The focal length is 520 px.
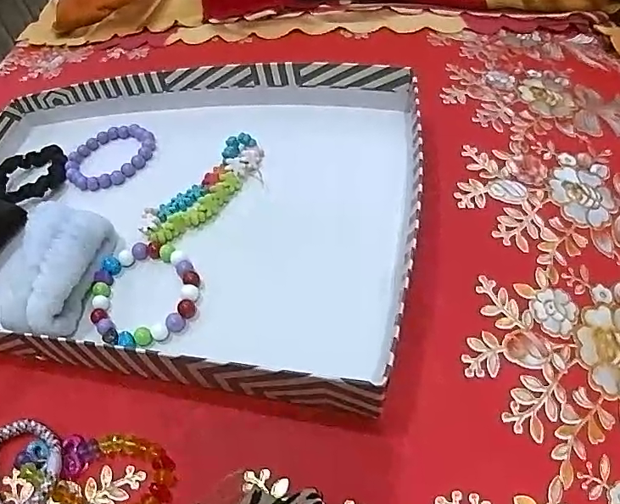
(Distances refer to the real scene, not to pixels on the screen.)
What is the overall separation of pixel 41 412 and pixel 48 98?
28.1cm

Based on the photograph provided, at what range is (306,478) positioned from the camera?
0.212 meters

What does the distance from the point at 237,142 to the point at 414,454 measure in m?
0.222

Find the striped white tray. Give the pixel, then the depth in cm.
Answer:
(400, 292), 24.0 cm

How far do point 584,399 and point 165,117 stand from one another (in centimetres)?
33.7

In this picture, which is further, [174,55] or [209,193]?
[174,55]

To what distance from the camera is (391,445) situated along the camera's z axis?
21.9 cm

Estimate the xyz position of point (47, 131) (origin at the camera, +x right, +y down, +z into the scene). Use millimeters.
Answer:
(-220, -118, 413)

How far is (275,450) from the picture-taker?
0.221 meters

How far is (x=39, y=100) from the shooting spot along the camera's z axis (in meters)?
0.397

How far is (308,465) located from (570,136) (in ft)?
0.967

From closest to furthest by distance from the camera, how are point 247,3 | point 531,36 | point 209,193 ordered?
point 209,193 → point 531,36 → point 247,3

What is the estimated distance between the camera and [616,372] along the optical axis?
0.231 meters

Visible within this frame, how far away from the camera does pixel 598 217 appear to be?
0.294 metres

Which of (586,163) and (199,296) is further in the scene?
(586,163)

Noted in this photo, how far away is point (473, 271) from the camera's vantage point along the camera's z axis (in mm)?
275

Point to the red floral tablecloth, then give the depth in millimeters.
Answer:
[602,470], 201 millimeters

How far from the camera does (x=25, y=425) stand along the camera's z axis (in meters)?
0.229

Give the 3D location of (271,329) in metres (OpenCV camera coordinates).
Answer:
(-0.019, 0.039, 0.258)
